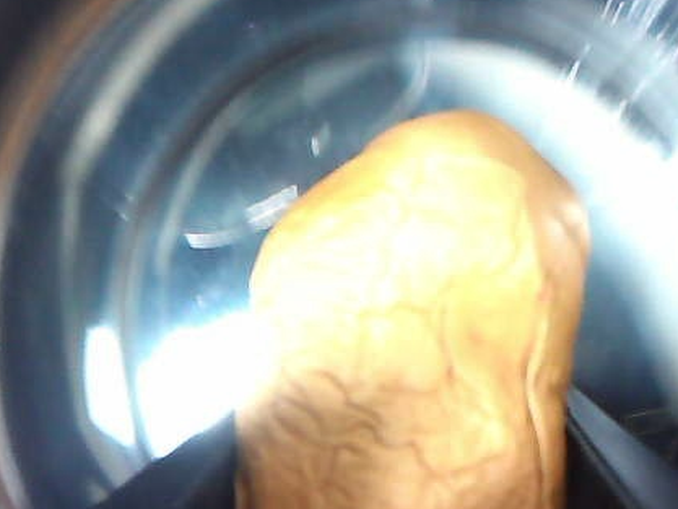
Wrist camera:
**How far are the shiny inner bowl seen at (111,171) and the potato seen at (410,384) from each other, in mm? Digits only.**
100

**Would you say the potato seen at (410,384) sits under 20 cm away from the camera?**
yes

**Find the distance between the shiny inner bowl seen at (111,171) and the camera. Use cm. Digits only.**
17

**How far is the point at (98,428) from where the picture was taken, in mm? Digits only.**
168

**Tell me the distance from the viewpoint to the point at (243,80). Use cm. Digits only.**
17

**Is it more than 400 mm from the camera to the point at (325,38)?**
no

